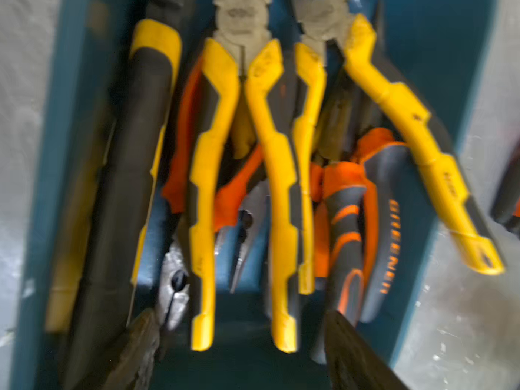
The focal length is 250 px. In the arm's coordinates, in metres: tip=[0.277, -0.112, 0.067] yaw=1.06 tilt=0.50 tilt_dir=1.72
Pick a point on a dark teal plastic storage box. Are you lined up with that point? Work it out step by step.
Dark teal plastic storage box: pixel (437, 65)
Spot straight below the gripper: (198, 255)
Error right in the image ≈ 0.117 m
Error up in the image ≈ 0.101 m
Image right, in the arm's axes = (cos(yaw), sin(yaw)) = (cos(1.06), sin(1.06)) = (0.489, 0.872)
Image up, in the arm's axes = (-sin(yaw), cos(yaw)) = (-0.872, 0.489)
Move = error right × image right + error up × image up = 0.117 × (0.489, 0.872) + 0.101 × (-0.872, 0.489) = (-0.031, 0.151) m
Target = tip + move = (0.277, -0.112) + (-0.031, 0.151) = (0.246, 0.039) m
Distance to move = √((-0.031)² + 0.151²) = 0.154 m
Lined up (within 0.02 m)? 0.154 ≥ 0.02, so no
